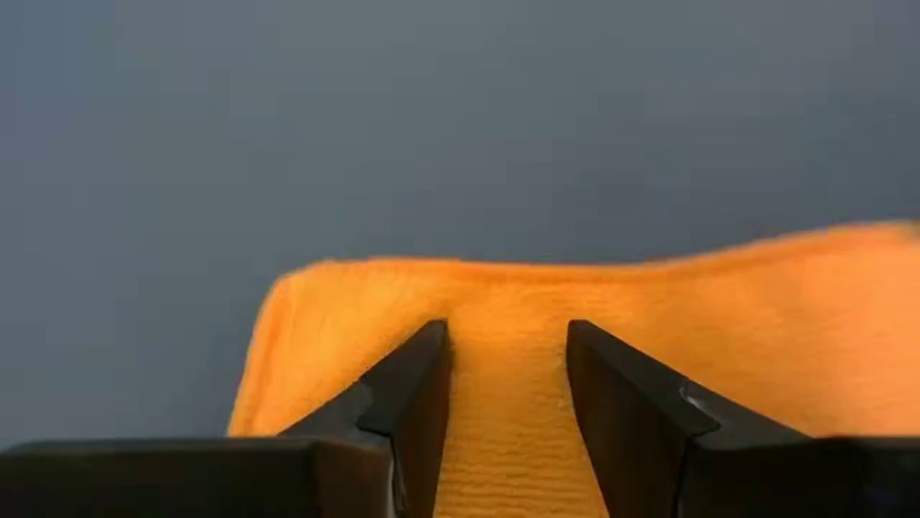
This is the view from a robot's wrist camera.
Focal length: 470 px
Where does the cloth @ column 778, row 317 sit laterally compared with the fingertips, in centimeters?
6.7 centimeters to the right
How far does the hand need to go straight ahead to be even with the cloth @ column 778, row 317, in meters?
about 0.006 meters
